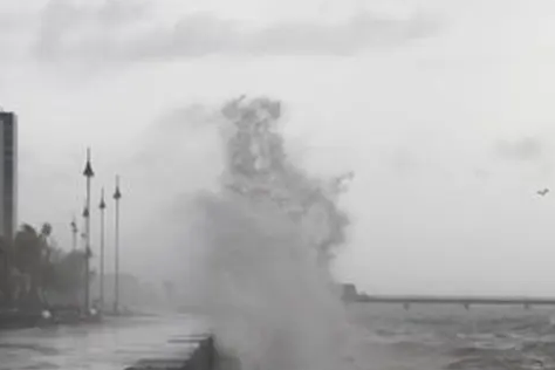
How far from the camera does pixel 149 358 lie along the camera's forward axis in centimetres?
1460

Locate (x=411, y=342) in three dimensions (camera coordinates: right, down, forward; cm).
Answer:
(585, 687, 5360)

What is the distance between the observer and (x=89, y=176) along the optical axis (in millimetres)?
74866

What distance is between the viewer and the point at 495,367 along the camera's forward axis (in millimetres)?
34319

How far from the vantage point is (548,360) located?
38276 millimetres

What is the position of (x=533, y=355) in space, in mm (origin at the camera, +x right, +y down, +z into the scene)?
(8433, 5615, 40491)

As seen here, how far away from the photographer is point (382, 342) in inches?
2028

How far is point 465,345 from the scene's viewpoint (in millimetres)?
49413

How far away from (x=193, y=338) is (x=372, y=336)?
39340mm

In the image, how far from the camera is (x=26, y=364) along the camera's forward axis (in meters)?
23.7

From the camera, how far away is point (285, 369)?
81.9ft

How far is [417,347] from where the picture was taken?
48.4 metres

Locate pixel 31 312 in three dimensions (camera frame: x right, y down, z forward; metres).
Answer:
(-15.52, 8.00, 77.49)
